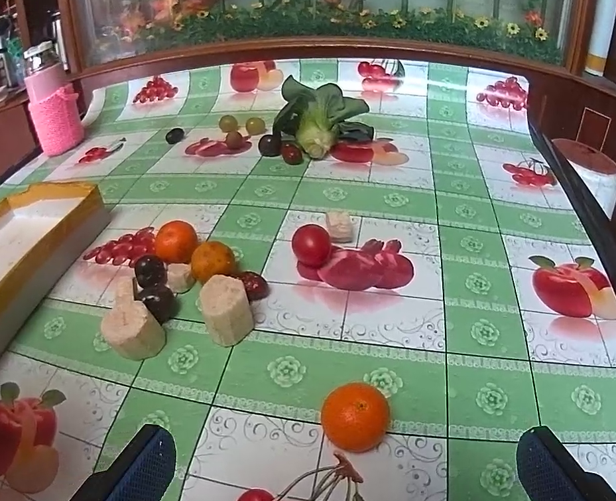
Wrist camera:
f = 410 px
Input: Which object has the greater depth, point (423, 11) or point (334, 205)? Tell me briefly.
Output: Looks like point (423, 11).
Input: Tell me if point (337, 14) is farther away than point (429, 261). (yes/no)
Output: Yes.
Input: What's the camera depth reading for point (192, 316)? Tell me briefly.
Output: Around 10.7 in.
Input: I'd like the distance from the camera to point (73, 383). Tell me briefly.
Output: Maybe 9.0 in.
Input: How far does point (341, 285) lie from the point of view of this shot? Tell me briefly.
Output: About 11.4 in.
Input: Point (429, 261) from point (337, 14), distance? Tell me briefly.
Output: Straight line: 46.0 in.
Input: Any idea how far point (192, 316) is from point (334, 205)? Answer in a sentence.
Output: They're about 6.5 in apart.
